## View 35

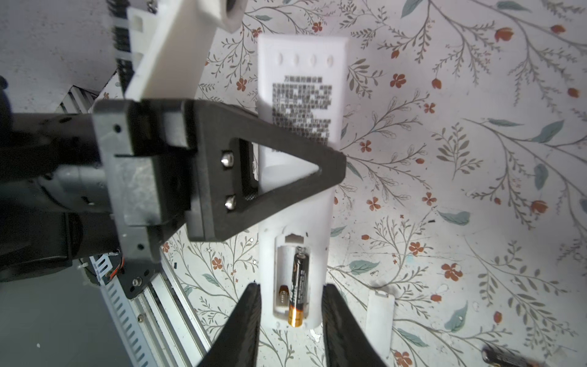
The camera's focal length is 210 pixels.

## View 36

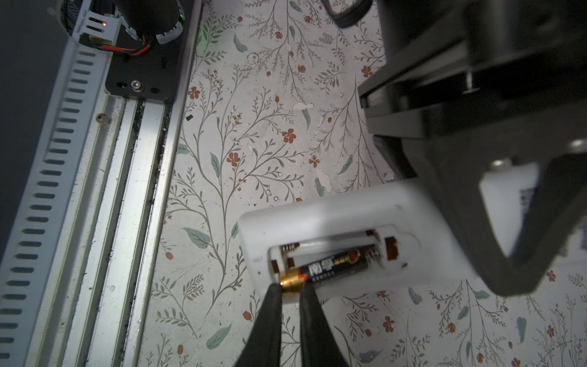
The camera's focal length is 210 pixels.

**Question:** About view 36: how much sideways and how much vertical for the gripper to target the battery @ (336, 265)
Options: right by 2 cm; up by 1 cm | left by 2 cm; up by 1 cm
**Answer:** right by 2 cm; up by 1 cm

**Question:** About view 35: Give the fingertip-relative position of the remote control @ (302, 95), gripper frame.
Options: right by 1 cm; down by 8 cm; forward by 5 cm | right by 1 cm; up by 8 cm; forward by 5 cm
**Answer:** right by 1 cm; up by 8 cm; forward by 5 cm

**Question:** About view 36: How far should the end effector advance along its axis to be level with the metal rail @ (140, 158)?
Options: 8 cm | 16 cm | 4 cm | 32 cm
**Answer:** 16 cm

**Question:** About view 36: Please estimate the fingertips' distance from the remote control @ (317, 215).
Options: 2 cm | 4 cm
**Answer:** 4 cm

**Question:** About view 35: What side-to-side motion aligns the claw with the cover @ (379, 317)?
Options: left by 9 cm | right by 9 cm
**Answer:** right by 9 cm

